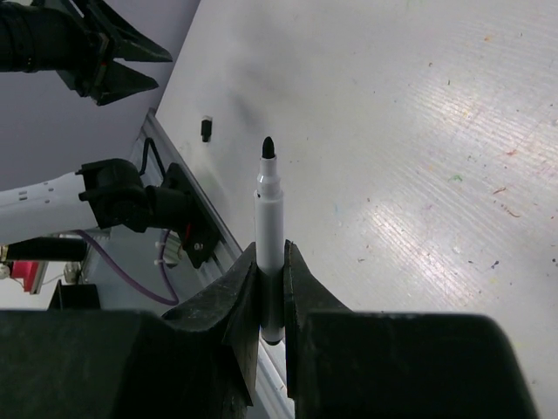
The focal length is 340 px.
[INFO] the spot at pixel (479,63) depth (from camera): 10 in.
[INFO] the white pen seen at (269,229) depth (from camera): 4 in.
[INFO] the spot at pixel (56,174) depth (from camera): 27 in.
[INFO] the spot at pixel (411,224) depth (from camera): 11 in.
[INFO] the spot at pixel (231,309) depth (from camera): 3 in.
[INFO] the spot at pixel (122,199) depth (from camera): 17 in.
